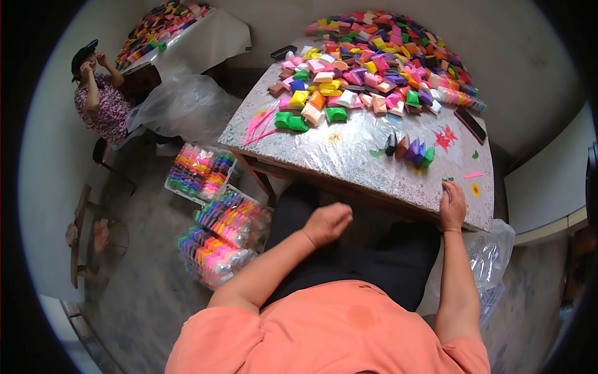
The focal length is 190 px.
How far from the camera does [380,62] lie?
0.52 m

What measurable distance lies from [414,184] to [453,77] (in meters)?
0.70

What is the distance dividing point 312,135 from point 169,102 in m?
0.97

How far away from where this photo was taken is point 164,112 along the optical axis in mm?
854

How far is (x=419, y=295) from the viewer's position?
1.390 feet

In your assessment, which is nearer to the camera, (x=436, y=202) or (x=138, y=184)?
(x=436, y=202)

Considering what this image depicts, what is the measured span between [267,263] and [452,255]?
1.347ft

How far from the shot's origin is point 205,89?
0.92 metres

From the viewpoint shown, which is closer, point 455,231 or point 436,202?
point 455,231

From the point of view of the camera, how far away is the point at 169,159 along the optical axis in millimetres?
1200

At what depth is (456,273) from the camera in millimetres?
288

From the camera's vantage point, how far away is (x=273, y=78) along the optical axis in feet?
2.03

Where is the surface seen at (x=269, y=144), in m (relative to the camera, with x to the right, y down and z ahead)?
(-0.114, -0.127, 0.519)

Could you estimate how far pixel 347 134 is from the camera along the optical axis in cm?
51.5

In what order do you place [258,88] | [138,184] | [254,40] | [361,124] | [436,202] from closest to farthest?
[436,202], [361,124], [258,88], [254,40], [138,184]

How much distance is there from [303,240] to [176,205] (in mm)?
1160

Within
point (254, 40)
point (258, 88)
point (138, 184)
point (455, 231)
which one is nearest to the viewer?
point (455, 231)

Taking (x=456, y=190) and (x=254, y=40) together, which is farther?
(x=254, y=40)

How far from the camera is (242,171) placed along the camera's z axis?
1150 millimetres

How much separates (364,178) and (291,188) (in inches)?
10.82

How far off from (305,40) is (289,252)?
91.2 centimetres

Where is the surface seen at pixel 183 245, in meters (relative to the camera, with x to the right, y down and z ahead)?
(-0.515, 0.225, 0.637)

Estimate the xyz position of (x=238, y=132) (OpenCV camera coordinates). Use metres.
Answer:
(-0.220, -0.178, 0.541)
